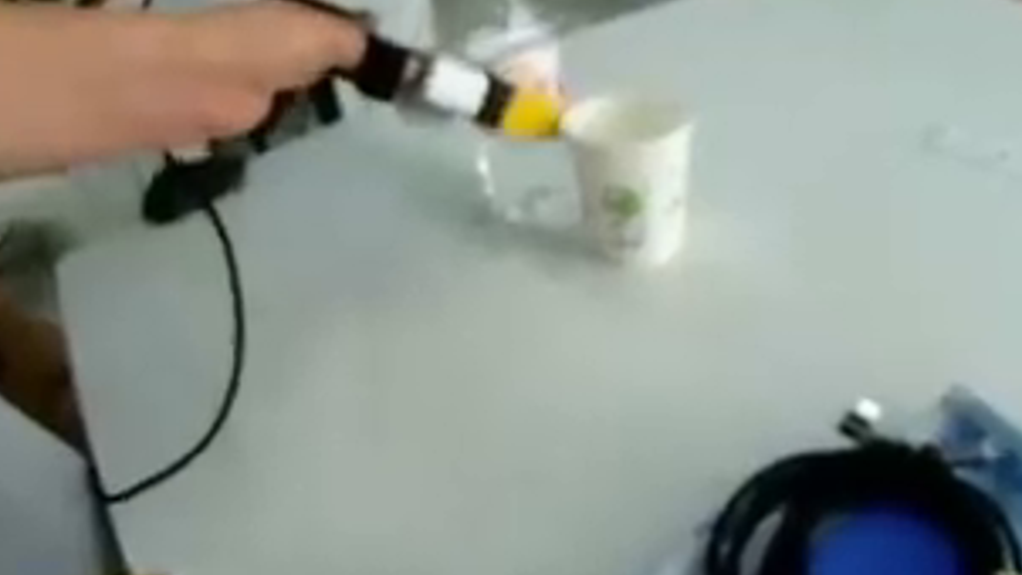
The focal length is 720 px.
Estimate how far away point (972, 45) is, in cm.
69.3
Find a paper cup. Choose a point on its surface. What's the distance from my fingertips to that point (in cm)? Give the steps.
Where the fingertips would meet: at (631, 571), depth ≈ 12.8 cm
Paper cup: at (631, 147), depth ≈ 36.1 cm
Forward = object depth - fingertip depth = 36.1 - 12.8 = 23.3 cm
Right of the fingertips ≈ 1.9 cm
Down from the fingertips ≈ -12.2 cm
Distance = sqrt(forward^2 + right^2 + down^2) = sqrt(23.3^2 + 1.9^2 + (-12.2)^2) = 26.4 cm
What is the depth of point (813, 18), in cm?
79.4
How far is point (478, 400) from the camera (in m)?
0.33
